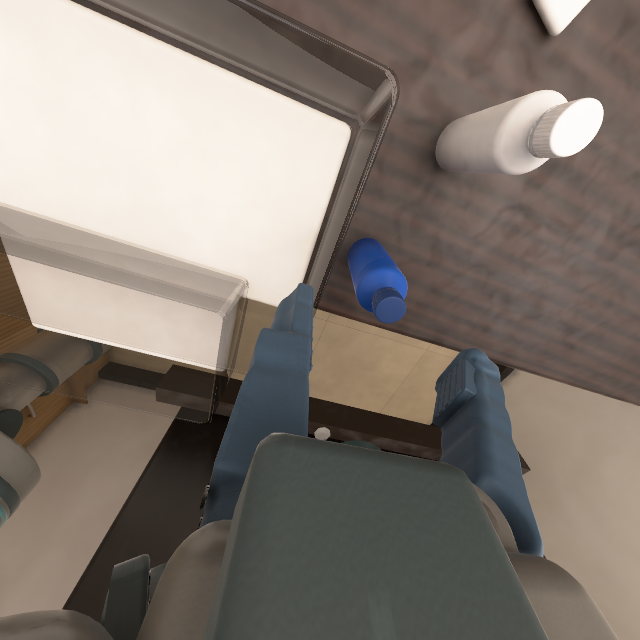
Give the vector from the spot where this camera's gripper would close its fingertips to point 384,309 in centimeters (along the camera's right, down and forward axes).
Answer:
(5.6, -0.1, 2.9)

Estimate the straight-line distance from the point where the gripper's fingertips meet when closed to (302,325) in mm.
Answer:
47

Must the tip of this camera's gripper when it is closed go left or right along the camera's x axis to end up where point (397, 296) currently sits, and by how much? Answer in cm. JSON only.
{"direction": "right", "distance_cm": 6.4}

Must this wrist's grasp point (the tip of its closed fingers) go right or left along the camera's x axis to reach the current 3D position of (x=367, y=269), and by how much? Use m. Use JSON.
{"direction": "right", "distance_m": 0.048}

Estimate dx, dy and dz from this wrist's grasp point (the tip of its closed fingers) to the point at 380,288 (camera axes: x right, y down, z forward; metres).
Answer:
(0.056, -0.018, 0.042)

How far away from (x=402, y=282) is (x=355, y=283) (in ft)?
0.130

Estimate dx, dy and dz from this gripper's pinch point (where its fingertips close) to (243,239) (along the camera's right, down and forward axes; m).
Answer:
(-0.074, -0.080, 0.109)

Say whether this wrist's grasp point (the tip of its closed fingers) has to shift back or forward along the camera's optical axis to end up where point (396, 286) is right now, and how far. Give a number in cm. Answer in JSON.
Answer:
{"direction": "forward", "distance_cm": 4.4}

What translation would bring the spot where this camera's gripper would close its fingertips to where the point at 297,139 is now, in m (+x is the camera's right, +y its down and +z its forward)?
(-0.012, -0.152, 0.062)

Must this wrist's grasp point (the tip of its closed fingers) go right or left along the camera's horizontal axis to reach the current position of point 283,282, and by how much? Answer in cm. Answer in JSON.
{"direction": "left", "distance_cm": 3.6}

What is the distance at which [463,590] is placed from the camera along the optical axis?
0.023 metres

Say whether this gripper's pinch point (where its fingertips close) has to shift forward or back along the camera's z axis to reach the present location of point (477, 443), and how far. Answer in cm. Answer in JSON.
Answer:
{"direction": "back", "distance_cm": 6.5}

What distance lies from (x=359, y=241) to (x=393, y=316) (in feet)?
0.403

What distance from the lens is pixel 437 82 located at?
0.207m

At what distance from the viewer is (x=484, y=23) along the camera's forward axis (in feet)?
0.620

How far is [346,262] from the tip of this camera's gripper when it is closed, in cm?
16.2

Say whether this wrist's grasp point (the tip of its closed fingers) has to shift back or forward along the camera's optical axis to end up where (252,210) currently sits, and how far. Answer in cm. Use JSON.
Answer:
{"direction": "forward", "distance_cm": 9.3}

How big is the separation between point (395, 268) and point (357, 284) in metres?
0.033

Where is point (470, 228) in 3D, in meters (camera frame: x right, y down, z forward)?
(0.169, -0.103, 0.271)

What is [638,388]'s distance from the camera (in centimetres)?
40.5
